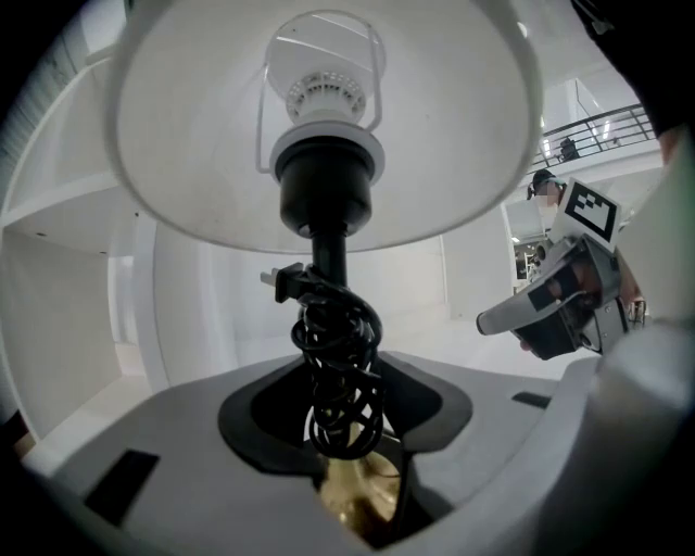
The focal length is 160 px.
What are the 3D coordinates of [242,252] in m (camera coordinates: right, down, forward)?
(-0.205, -0.047, 0.286)

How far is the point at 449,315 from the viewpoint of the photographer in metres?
0.56

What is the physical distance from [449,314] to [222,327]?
69.2cm

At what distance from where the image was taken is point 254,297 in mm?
291

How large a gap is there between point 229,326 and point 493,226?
74.7cm

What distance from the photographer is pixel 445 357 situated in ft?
0.95

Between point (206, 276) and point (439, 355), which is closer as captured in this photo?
point (206, 276)

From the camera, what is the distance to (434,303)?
0.53 meters

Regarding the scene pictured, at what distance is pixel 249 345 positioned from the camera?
0.27 meters

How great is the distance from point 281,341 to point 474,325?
558 millimetres

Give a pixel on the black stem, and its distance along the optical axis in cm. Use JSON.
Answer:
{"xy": [329, 255], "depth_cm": 9.0}

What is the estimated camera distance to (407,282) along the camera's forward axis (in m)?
0.48

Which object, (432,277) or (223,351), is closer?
(223,351)

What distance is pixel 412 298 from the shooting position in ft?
1.60

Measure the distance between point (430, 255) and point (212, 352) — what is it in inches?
26.32

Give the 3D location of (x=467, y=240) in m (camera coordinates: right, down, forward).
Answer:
(0.415, -0.125, 0.490)

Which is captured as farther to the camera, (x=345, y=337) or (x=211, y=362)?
(x=211, y=362)

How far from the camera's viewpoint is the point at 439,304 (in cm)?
54.3

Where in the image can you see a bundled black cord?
[343, 369]
